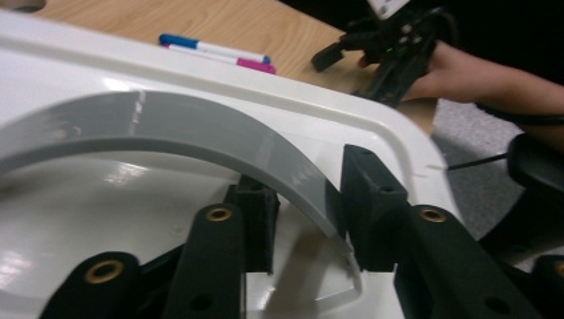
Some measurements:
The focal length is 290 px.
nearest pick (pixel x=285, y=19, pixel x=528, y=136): pixel x=528, y=136
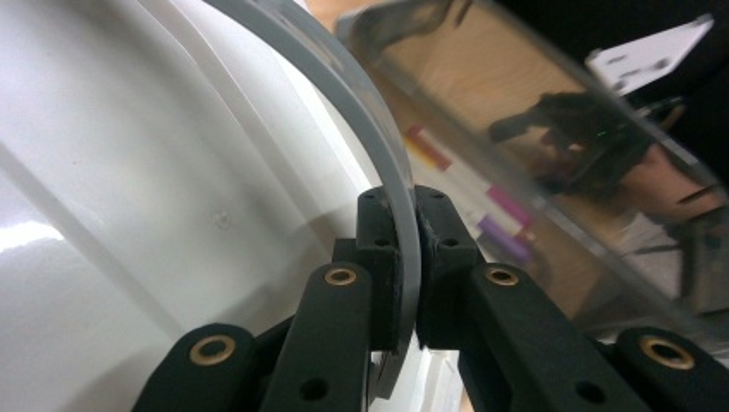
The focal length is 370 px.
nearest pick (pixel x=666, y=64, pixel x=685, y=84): pixel x=666, y=64
